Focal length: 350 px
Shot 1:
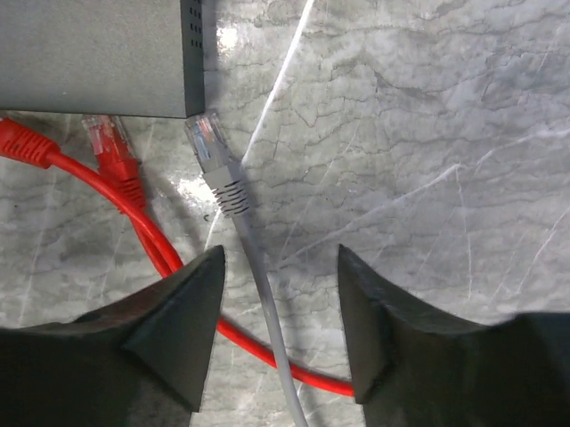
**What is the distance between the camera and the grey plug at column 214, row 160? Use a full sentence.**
The grey plug at column 214, row 160 sits 15.0 cm from the camera.

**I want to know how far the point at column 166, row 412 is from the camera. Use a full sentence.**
Relative to the camera, the point at column 166, row 412 sits at a depth of 8.2 cm.

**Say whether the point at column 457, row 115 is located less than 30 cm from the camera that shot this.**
yep

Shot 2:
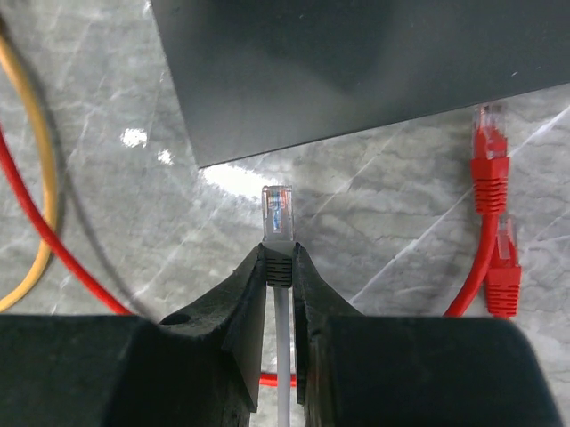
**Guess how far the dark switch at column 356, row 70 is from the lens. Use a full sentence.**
By my estimate, the dark switch at column 356, row 70 is 12.0 cm from the camera.

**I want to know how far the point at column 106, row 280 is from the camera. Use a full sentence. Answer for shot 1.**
From where the picture was taken, the point at column 106, row 280 is about 17.4 cm away.

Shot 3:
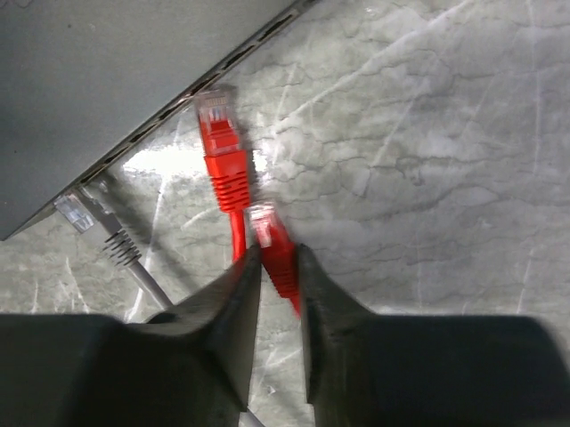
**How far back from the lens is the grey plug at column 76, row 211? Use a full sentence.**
The scene depth at the grey plug at column 76, row 211 is 13.5 cm.

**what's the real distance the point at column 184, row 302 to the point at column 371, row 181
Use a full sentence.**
The point at column 371, row 181 lies at a distance from the point at column 184, row 302 of about 8.2 cm.

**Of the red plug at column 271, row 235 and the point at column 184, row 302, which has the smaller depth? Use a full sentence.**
Comparing the red plug at column 271, row 235 and the point at column 184, row 302, the smaller distance from the camera belongs to the point at column 184, row 302.

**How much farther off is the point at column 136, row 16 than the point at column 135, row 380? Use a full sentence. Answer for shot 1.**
Along the depth axis, the point at column 136, row 16 lies beyond the point at column 135, row 380 by 4.5 cm.

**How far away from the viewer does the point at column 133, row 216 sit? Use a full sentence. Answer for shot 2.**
In camera coordinates, the point at column 133, row 216 has a depth of 18.1 cm.

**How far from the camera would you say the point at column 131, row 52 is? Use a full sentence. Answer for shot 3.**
The point at column 131, row 52 sits 10.1 cm from the camera.

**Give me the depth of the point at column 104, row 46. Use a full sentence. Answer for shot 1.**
The point at column 104, row 46 is at a depth of 11.4 cm.

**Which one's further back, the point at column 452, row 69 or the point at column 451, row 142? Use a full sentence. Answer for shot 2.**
From the camera's viewpoint, the farther of the point at column 452, row 69 and the point at column 451, row 142 is the point at column 451, row 142.

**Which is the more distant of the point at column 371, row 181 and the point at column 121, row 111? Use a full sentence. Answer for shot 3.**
Between the point at column 371, row 181 and the point at column 121, row 111, the more distant from the lens is the point at column 371, row 181.

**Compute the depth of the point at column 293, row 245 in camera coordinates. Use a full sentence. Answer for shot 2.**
From the lens, the point at column 293, row 245 is about 14.5 cm away.

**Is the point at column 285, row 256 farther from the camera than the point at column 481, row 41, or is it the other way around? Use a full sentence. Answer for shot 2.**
Out of the point at column 285, row 256 and the point at column 481, row 41, the one further from the camera is the point at column 285, row 256.

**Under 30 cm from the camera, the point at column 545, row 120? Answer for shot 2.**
yep

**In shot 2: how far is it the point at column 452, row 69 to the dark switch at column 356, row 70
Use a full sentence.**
The distance separating the point at column 452, row 69 and the dark switch at column 356, row 70 is roughly 3.1 cm.

